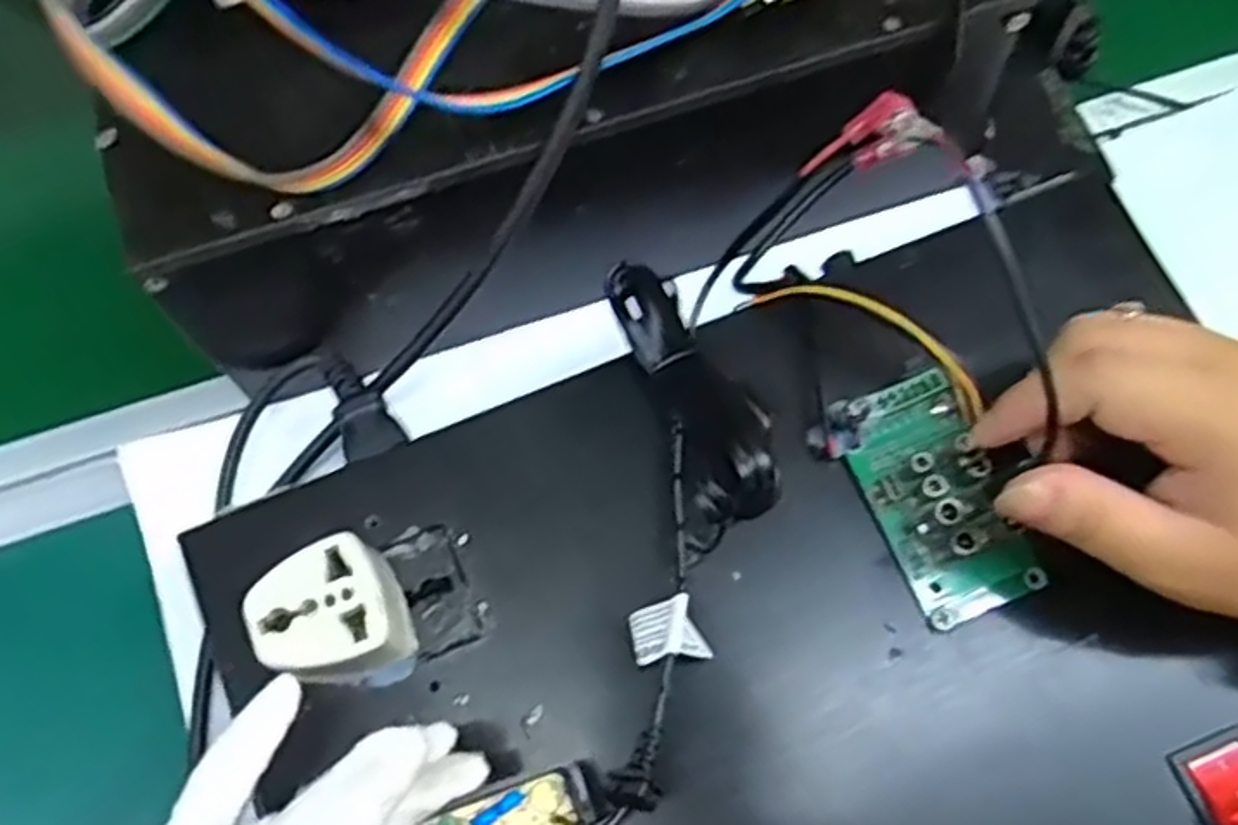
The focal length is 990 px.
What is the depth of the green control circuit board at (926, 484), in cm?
31.5
